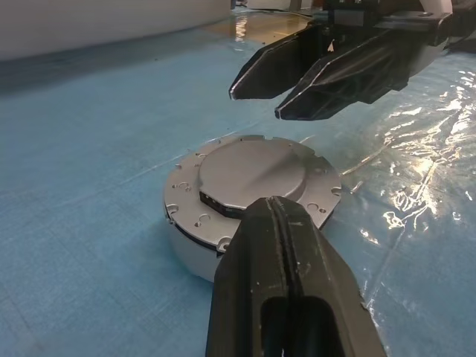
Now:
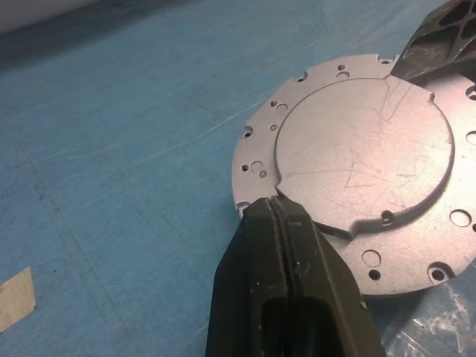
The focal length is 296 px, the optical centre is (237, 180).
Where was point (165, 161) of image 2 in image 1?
[92, 201]
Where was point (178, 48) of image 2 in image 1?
[113, 107]
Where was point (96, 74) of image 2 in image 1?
[29, 124]
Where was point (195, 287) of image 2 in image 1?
[111, 304]
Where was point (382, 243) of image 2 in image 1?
hidden
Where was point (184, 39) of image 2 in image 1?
[119, 99]
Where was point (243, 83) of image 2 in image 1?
[169, 139]
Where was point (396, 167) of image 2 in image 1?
hidden
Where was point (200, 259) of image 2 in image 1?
[117, 281]
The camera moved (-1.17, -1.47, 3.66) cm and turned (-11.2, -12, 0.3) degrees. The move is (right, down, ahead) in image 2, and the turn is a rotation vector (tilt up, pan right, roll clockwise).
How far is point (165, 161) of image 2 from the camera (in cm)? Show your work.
Match in image 1: (92, 201)
Lens distortion: small
Without the rotation = (92, 201) rotated by (11.2, 12, -0.3) degrees = (162, 144)
Disparity in y = 144 - 161 = -17 px
Pixels from centre = 144 - 180 = -36 px
Depth = (focal length * move down - pixels from centre * move ahead) / disparity = (296 * (-1.47) - (-36) * 3.66) / (-17) = (-435.12 - (-131.76)) / (-17) = -303.36 / (-17) = 17.8 cm
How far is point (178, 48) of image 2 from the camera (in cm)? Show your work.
Match in image 1: (113, 107)
Lens distortion: small
Without the rotation = (113, 107) rotated by (11.2, 12, -0.3) degrees = (175, 49)
Disparity in x = 175 - 178 = -3 px, too small to triangulate
Depth by eye ~ 29.8 cm
